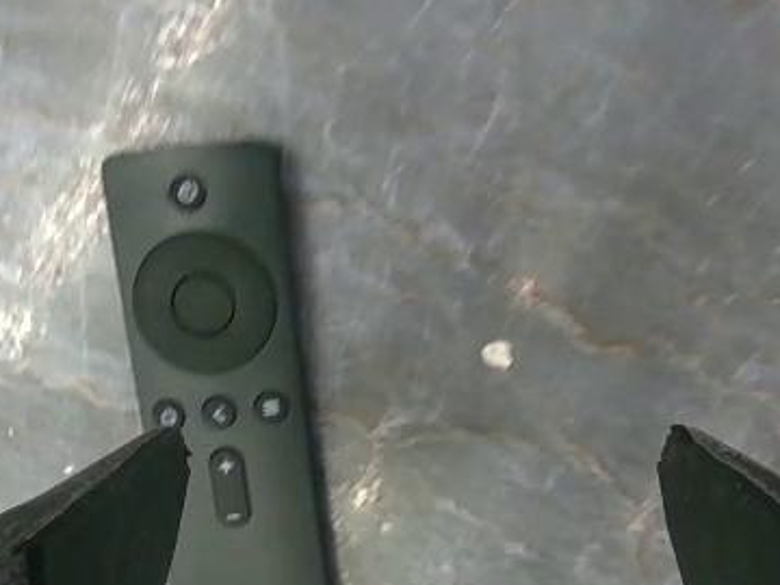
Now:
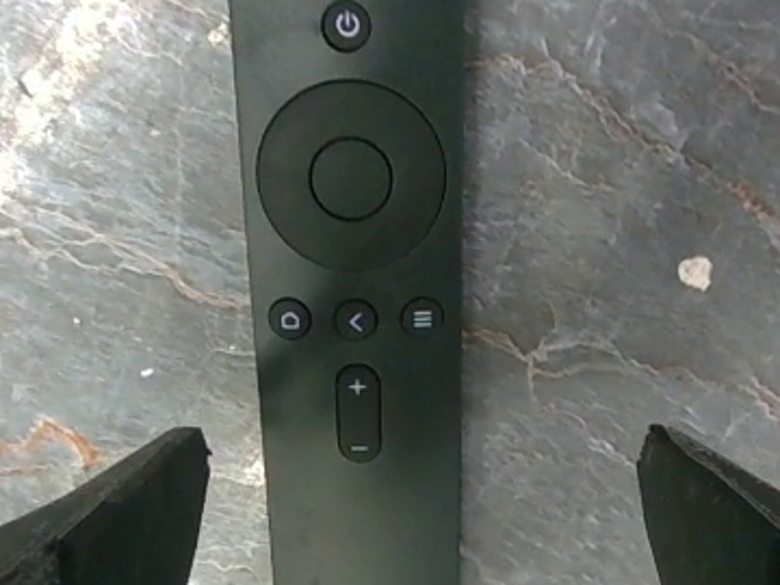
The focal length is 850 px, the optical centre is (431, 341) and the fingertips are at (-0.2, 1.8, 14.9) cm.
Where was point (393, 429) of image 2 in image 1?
[259, 499]
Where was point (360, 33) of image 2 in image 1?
[198, 197]
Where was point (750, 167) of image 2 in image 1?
[526, 268]
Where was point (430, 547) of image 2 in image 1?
out of view
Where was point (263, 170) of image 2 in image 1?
[137, 302]
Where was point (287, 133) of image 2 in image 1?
[152, 273]
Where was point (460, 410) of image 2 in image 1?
[321, 482]
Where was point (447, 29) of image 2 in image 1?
[265, 188]
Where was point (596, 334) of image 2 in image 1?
[425, 411]
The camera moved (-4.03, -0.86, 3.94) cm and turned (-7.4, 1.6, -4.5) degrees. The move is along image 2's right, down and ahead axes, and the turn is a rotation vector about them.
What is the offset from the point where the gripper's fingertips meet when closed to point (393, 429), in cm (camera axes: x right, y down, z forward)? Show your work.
Same point in image 1: (259, 499)
Lens distortion: small
Without the rotation = (259, 499) rotated by (7.4, -1.6, 4.5) degrees = (229, 374)
Parallax in x = 229 - 393 = -164 px
Pixels from centre = 229 - 431 = -202 px
Depth = (focal length × move right - pixels from centre × move ahead) / parallax = (850 × (-4.03) - (-202) × 3.94) / (-164) = (-3425.5 - (-795.88)) / (-164) = -2629.62 / (-164) = 16.0 cm
Right of the camera = (x - centre x) × depth / focal length = (393 - 431) × 16.0 / 850 = -0.7 cm
Down from the camera = (y - centre y) × depth / focal length = (429 - 341) × 16.0 / 850 = 1.7 cm
From the fingertips = (right, down, depth) - fingertips = (-0.7, 1.7, 16.0) - (-0.2, 1.8, 14.9) = (-0.5, -0.1, 1.1) cm
Is that point where the fingertips would close? maybe
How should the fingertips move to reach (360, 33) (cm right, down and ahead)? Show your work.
Same point in image 1: (198, 197)
Lens distortion: small
Without the rotation = (198, 197) rotated by (7.4, -1.6, 4.5) degrees = (181, 59)
Parallax in x = 181 - 360 = -179 px
Pixels from centre = 181 - 431 = -250 px
Depth = (focal length × move right - pixels from centre × move ahead) / parallax = (850 × (-4.03) - (-250) × 3.94) / (-179) = (-3425.5 - (-985)) / (-179) = -2440.5 / (-179) = 13.6 cm
Right of the camera = (x - centre x) × depth / focal length = (360 - 431) × 13.6 / 850 = -1.1 cm
Down from the camera = (y - centre y) × depth / focal length = (33 - 341) × 13.6 / 850 = -4.9 cm
From the fingertips = (right, down, depth) - fingertips = (-1.1, -4.9, 13.6) - (-0.2, 1.8, 14.9) = (-0.9, -6.7, -1.3) cm
Is that point where the fingertips would close? no
